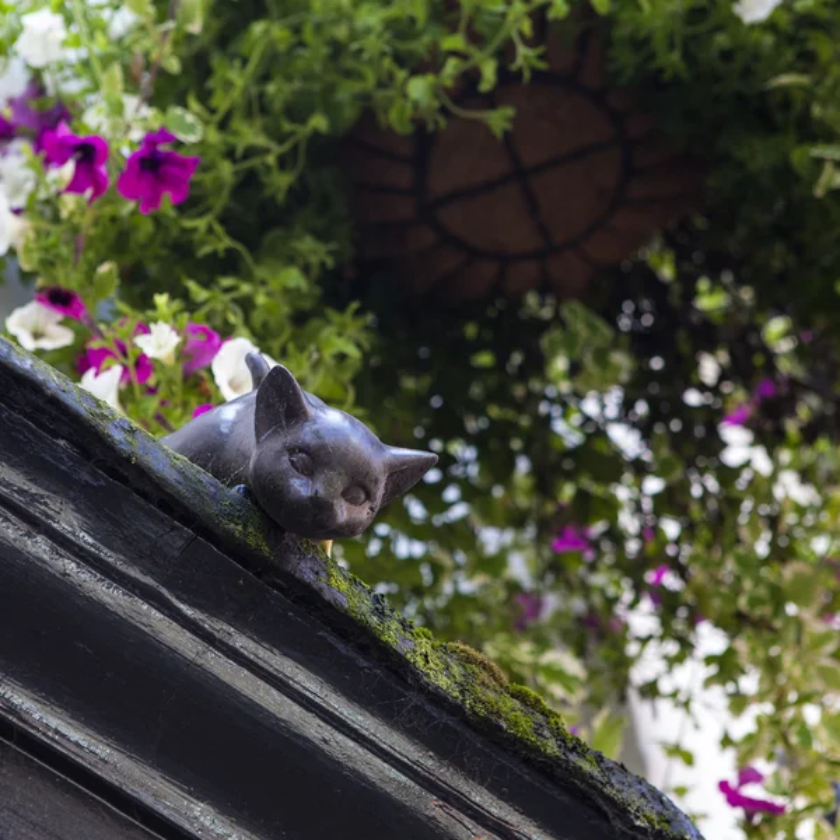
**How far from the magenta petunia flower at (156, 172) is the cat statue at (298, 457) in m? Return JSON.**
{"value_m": 0.57}

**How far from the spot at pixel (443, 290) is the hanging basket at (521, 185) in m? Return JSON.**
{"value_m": 0.19}

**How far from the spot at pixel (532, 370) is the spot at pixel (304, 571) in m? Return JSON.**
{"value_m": 1.07}

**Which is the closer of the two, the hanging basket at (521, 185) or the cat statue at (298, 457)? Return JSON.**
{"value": "cat statue"}

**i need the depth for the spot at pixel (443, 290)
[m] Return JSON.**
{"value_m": 1.87}

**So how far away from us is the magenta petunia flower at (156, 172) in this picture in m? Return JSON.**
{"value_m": 1.48}

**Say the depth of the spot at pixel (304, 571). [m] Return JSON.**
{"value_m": 0.97}

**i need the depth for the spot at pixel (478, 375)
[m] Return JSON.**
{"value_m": 1.95}

